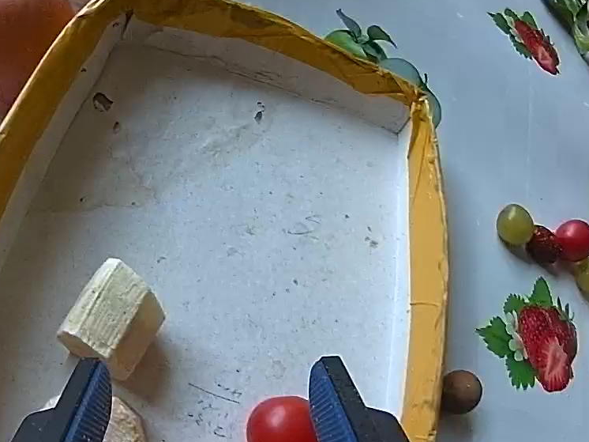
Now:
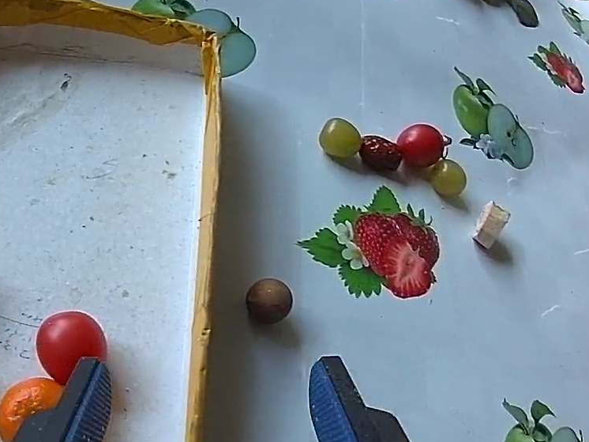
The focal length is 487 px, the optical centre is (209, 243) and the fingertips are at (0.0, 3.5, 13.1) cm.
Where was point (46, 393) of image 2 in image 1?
out of view
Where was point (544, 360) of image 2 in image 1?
out of view
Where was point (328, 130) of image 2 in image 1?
[507, 215]
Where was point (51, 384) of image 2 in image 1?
out of view
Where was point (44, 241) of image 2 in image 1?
[244, 301]
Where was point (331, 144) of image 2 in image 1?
[508, 230]
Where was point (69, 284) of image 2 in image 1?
[271, 355]
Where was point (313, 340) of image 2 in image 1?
[482, 430]
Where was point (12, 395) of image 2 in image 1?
out of view
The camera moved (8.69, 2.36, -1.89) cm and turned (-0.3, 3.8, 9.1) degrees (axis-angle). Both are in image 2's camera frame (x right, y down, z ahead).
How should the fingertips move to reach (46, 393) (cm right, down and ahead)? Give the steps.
Same point in image 1: out of view, so can't triangulate
Depth by eye: about 17.4 cm
Right of the camera: about -6.3 cm
Down from the camera: about 5.8 cm
Offset = (right, down, depth) - fingertips = (-6.3, 5.8, 17.4) - (0.0, 3.5, 13.1) = (-6.3, 2.3, 4.3) cm
Between the fingers? no
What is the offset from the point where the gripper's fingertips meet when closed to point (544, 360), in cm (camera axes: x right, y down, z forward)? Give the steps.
Same point in image 1: out of view, so can't triangulate
Depth by eye: about 25.0 cm
Right of the camera: about 21.3 cm
Down from the camera: about 7.5 cm
Offset = (right, down, depth) - fingertips = (21.3, 7.5, 25.0) - (0.0, 3.5, 13.1) = (21.3, 4.0, 11.9) cm
Between the fingers? no
